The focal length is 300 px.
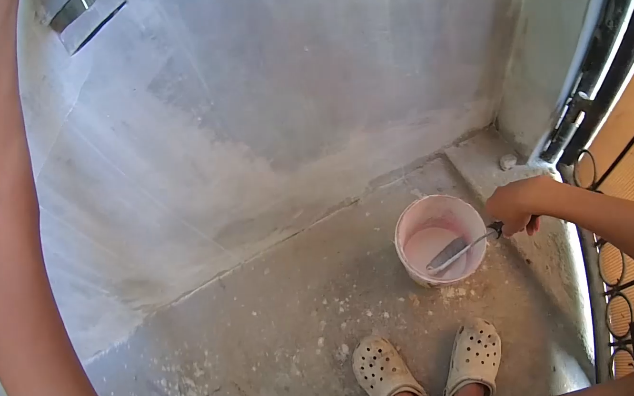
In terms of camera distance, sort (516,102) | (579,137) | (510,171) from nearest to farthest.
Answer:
(579,137) → (516,102) → (510,171)

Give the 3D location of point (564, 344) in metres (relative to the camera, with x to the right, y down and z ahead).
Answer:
(0.545, 0.339, 0.427)

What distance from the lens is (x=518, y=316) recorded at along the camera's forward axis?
1.663ft

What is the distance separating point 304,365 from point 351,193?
1.398ft

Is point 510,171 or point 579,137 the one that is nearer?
point 579,137

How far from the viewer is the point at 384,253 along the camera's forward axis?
2.172ft

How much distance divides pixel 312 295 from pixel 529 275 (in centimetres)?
51.4

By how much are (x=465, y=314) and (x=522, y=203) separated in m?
0.364

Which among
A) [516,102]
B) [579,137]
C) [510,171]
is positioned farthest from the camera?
[510,171]

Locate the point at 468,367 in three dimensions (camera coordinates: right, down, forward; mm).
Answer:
(278, 330, 444)

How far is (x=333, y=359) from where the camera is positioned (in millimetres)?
598

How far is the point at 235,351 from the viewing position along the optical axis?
0.667 meters

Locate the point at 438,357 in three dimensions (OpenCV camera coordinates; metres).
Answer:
(0.250, 0.350, 0.532)

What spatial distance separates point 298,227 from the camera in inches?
29.01

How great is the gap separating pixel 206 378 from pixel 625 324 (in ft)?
3.259

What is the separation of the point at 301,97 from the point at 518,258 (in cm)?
57.7

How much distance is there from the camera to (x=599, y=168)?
38.5cm

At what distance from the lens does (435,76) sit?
0.494 m

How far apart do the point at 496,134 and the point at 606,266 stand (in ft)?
1.476

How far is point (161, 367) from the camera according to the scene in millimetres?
711

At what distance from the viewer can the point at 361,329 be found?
0.609 metres
